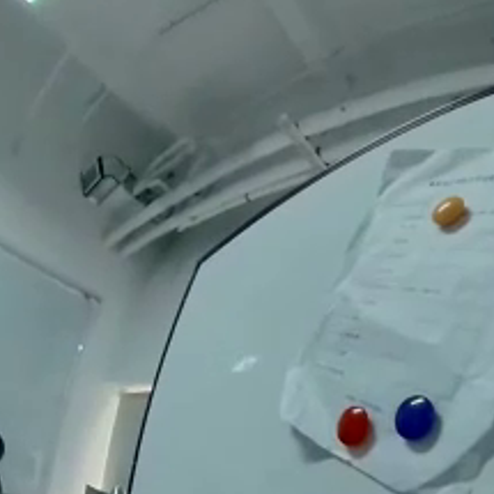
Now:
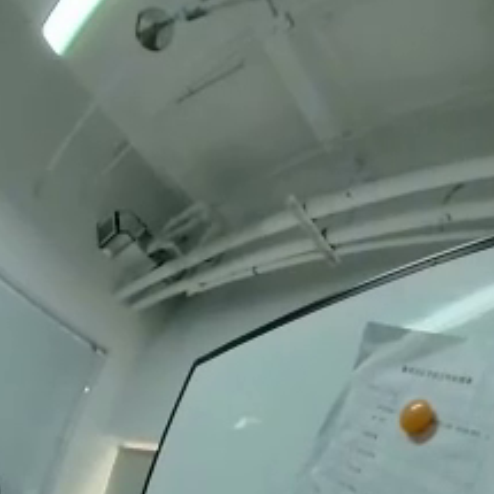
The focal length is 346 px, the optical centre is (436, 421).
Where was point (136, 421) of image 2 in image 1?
[135, 363]
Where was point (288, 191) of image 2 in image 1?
[278, 113]
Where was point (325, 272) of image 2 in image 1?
hidden
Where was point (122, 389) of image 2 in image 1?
[119, 336]
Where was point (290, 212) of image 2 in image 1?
[282, 132]
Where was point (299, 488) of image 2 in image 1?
[326, 306]
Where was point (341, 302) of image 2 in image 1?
[357, 159]
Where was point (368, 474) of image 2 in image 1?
[401, 271]
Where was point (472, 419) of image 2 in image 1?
out of view
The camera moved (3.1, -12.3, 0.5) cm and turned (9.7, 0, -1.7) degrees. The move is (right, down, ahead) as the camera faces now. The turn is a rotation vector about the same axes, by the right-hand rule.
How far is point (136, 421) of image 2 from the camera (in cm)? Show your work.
In image 1: (135, 363)
Lens distortion: too large to triangulate
Estimated depth ~ 212.8 cm
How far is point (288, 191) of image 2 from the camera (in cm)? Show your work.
In image 1: (278, 113)
Lens distortion: too large to triangulate
Estimated depth ~ 212.4 cm
